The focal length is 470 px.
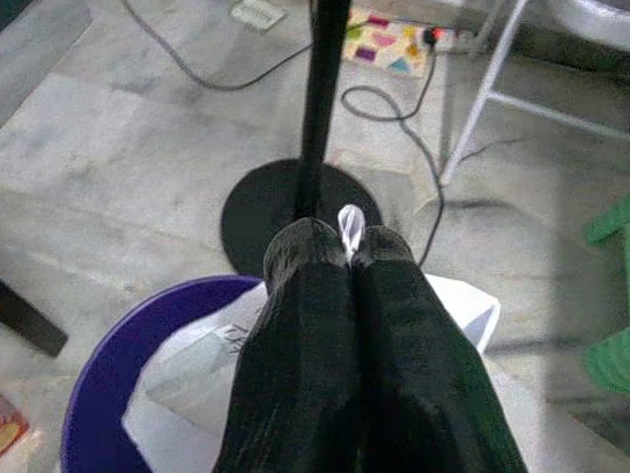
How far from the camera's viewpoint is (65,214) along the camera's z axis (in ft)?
2.66

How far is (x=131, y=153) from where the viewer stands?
879 mm

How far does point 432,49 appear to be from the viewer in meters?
1.09

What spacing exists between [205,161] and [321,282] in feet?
2.80

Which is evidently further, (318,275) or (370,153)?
(370,153)

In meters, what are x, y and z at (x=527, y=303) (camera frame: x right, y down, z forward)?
(0.367, 0.116, 0.827)

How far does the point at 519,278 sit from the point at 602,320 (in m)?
0.15

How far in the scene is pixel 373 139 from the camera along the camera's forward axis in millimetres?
955

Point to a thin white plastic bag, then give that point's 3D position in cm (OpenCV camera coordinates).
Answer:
(208, 353), at (-2.5, 2.7, 11.0)

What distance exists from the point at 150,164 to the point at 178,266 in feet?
0.72

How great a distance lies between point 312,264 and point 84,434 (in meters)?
0.40

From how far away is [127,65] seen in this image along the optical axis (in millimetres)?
982

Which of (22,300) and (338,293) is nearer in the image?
(338,293)

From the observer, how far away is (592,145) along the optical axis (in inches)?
39.45

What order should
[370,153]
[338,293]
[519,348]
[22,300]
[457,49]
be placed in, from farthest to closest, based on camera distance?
[457,49] → [370,153] → [519,348] → [22,300] → [338,293]

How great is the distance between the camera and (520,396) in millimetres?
746

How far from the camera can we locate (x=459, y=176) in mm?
934

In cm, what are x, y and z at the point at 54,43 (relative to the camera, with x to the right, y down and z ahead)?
(-56.8, -42.1, 99.1)
